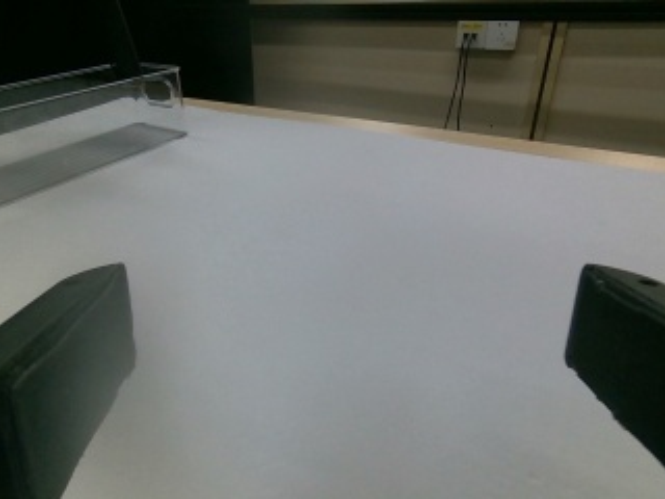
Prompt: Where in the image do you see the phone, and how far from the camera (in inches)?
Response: I can't see the phone here.

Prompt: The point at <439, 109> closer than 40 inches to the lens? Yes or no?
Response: no

